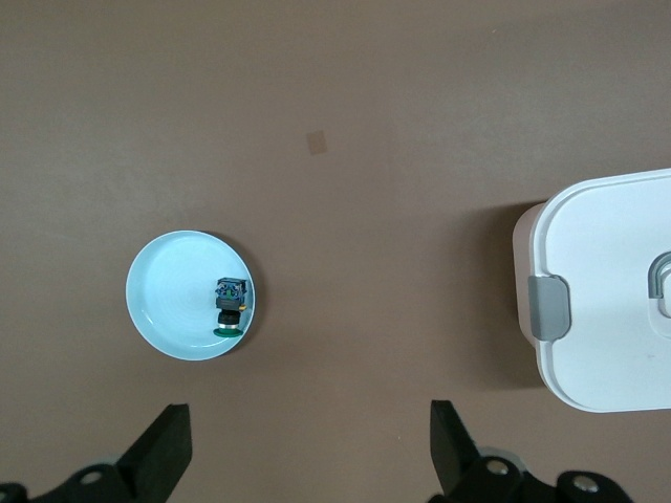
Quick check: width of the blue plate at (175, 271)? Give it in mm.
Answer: Looks like 183 mm.
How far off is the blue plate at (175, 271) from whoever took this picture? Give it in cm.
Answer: 57.8 cm or so.
